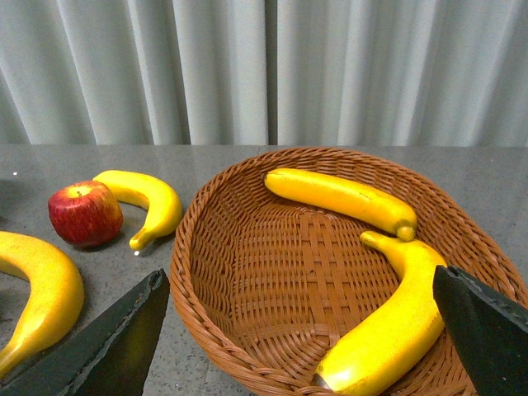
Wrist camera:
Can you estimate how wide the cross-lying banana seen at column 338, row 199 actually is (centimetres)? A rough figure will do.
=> 4
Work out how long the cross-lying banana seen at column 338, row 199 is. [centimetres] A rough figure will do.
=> 18
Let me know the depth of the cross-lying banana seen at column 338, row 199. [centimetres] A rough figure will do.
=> 38
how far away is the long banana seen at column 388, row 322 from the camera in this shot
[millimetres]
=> 224
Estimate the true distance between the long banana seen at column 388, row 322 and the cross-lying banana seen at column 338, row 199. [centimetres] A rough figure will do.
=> 18
